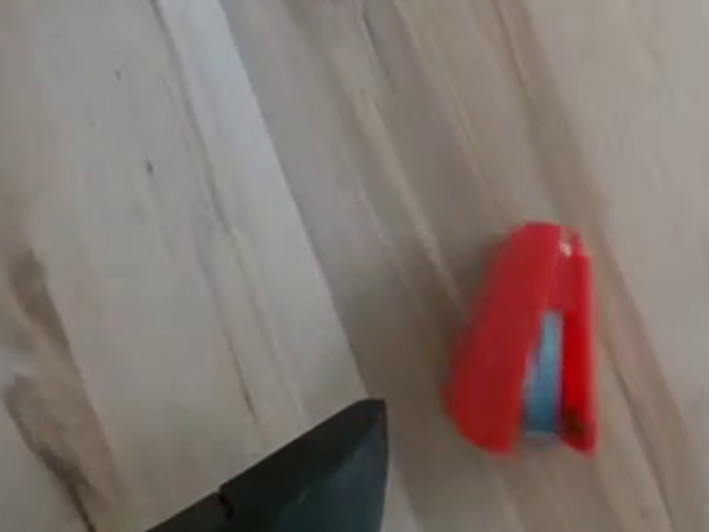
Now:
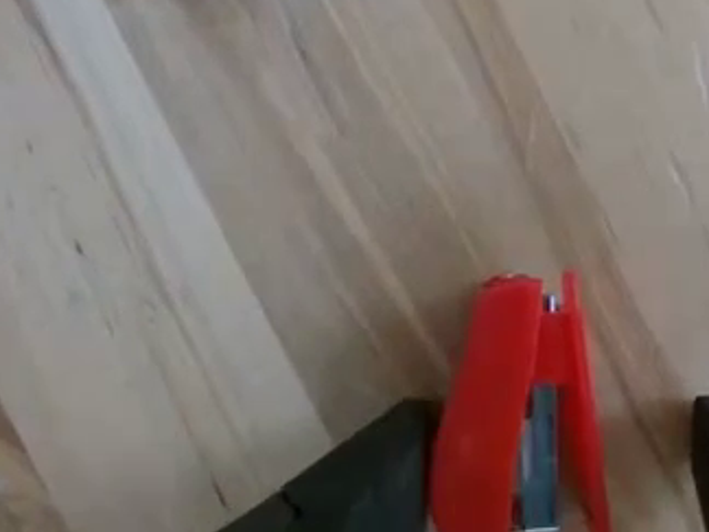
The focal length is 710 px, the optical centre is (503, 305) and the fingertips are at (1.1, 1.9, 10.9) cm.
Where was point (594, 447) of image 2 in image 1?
[589, 369]
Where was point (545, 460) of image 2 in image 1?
[549, 374]
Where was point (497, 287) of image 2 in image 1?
[521, 231]
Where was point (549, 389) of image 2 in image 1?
[557, 317]
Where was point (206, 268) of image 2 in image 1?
[262, 196]
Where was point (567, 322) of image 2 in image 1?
[578, 264]
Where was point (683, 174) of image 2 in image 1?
[663, 173]
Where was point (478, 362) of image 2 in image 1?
[501, 290]
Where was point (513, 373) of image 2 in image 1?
[532, 300]
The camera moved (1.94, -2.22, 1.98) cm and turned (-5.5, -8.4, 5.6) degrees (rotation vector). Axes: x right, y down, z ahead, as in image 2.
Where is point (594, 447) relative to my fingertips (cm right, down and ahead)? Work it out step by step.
In image 1: (589, 369)
Lens distortion: small
Corrected for the turn = (589, 369) rotated by (5.5, 8.4, -5.6) degrees = (699, 287)
Disparity in y = 287 - 447 = -160 px
Pixels from centre = 287 - 305 = -18 px
Depth = (focal length * move down - pixels from centre * move ahead) / disparity = (710 * (-2.22) - (-18) * 1.98) / (-160) = (-1576.2 - (-35.64)) / (-160) = -1540.56 / (-160) = 9.6 cm
Right of the camera = (x - centre x) * depth / focal length = (594 - 503) * 9.6 / 710 = 1.2 cm
Down from the camera = (y - centre y) * depth / focal length = (447 - 305) * 9.6 / 710 = 1.9 cm
From the fingertips = (right, down, depth) - fingertips = (1.2, 1.9, 9.6) - (1.1, 1.9, 10.9) = (0.1, 0.0, -1.3) cm
Between the fingers? yes
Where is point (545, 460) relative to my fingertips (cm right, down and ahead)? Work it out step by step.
In image 1: (549, 374)
Lens distortion: small
Corrected for the turn = (549, 374) rotated by (5.5, 8.4, -5.6) degrees = (658, 296)
Disparity in y = 296 - 460 = -164 px
Pixels from centre = 296 - 305 = -9 px
Depth = (focal length * move down - pixels from centre * move ahead) / disparity = (710 * (-2.22) - (-9) * 1.98) / (-164) = (-1576.2 - (-17.82)) / (-164) = -1558.38 / (-164) = 9.5 cm
Right of the camera = (x - centre x) * depth / focal length = (545 - 503) * 9.5 / 710 = 0.6 cm
Down from the camera = (y - centre y) * depth / focal length = (460 - 305) * 9.5 / 710 = 2.1 cm
From the fingertips = (right, down, depth) - fingertips = (0.6, 2.1, 9.5) - (1.1, 1.9, 10.9) = (-0.5, 0.2, -1.4) cm
Between the fingers? yes
